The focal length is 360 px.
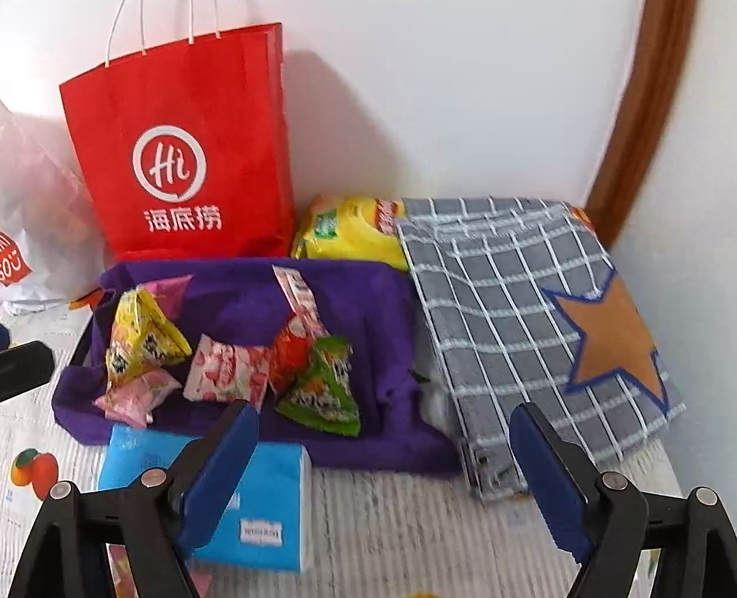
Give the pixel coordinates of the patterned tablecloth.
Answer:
(405, 542)

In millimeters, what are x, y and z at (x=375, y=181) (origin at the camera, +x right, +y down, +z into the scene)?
(8, -155, 459)

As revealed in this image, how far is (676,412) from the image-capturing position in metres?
0.259

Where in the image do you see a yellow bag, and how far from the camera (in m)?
(348, 231), 0.407 m

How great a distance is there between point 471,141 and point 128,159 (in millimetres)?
406

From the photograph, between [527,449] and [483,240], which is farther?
[483,240]

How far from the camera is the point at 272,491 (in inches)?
7.65

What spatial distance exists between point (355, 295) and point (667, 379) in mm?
354

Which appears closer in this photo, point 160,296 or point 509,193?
point 160,296

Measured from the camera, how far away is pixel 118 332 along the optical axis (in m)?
0.249

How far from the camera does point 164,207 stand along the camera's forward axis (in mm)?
330

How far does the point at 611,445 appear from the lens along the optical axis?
0.253 m

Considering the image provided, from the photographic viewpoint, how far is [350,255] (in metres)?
0.394

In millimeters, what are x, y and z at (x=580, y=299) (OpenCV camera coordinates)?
(242, -1, 362)

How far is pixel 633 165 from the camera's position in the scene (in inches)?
15.76

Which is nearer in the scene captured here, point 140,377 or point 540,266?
point 140,377

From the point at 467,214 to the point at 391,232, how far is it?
0.095 meters

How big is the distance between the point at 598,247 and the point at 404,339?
281 millimetres

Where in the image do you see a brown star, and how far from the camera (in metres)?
(615, 335), 0.323 metres

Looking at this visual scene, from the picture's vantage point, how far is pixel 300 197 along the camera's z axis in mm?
462
